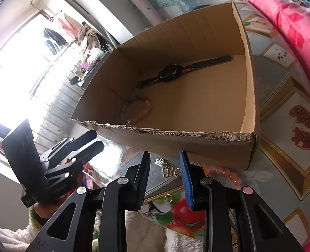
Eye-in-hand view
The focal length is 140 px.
How far is point (182, 127) from me, looking through this camera?
[A] 11.1cm [B] 20.3cm
-> [B]
Find the distance between point (191, 21) and the camera.
[A] 8.8cm [B] 17.1cm
-> [B]
What distance separates point (191, 21) from point (182, 127)?
[A] 30.5cm [B] 18.3cm
-> [B]
what is distance of point (98, 169) to the camera
[A] 138.1cm [B] 30.3cm [C] 64.7cm [D] 14.2cm
-> [B]
Of point (87, 59) and point (135, 43), which sits deeper in the scene?
[A] point (87, 59) [B] point (135, 43)
-> [A]
What distance is point (81, 163) from the camera at?
[A] 45.9cm [B] 17.4cm [C] 28.3cm [D] 74.4cm
-> [B]
